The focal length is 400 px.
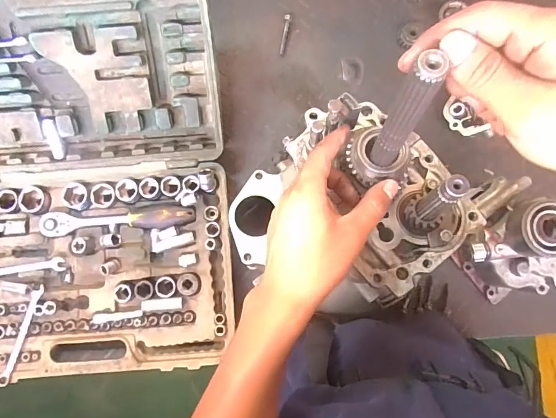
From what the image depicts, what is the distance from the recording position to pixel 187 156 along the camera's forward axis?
670 mm

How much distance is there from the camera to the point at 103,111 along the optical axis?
0.636m

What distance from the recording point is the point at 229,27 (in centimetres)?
77.1

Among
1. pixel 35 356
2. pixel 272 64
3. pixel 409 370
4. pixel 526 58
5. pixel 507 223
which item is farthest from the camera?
pixel 272 64

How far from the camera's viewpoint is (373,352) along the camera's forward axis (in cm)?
43.1

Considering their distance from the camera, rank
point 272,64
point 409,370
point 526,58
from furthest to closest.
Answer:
point 272,64 > point 409,370 > point 526,58

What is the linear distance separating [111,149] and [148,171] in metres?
0.077

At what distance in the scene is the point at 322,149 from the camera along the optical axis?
32.6cm

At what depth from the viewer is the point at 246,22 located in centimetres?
77.1

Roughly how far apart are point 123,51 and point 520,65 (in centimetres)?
58.4

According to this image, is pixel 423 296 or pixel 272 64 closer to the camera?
pixel 423 296

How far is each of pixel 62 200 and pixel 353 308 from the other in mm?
500

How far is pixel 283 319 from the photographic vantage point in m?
0.289

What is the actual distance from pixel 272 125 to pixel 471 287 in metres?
0.435

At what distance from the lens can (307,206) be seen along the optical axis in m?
0.302

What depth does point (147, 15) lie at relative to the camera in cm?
62.1

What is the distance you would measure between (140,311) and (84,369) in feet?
0.401

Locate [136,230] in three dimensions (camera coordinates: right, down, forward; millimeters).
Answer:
(-234, 36, 662)

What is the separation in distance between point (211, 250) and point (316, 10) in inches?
19.26

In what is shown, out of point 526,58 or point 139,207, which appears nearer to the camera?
point 526,58

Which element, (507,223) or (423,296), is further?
(423,296)

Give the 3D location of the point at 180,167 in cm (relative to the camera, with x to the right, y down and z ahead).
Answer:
(-16.3, -7.0, 66.6)

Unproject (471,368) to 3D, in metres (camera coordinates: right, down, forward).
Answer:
(0.204, 0.168, 0.419)
